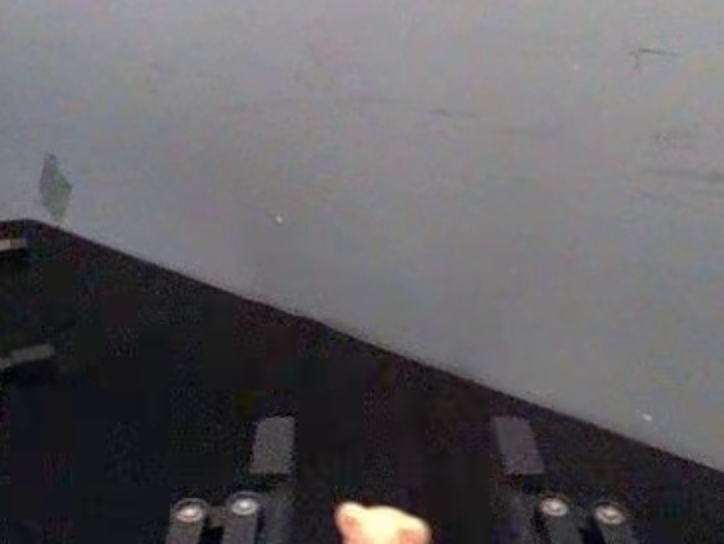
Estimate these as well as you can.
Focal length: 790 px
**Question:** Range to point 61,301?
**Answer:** 0.672 m

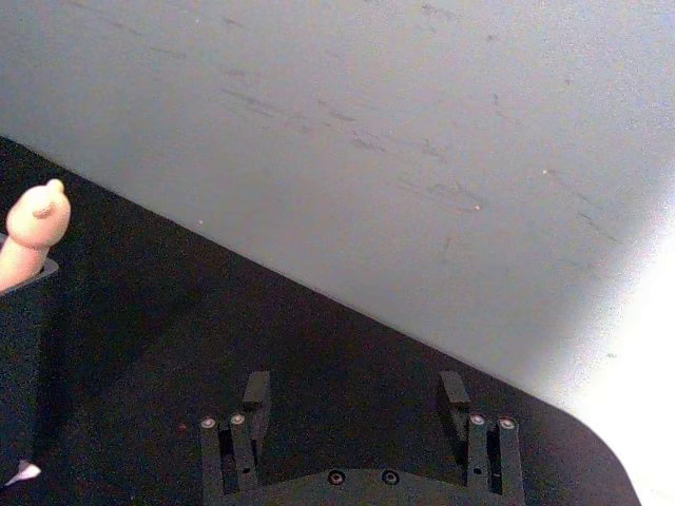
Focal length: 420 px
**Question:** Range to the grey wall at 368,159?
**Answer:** 0.396 m

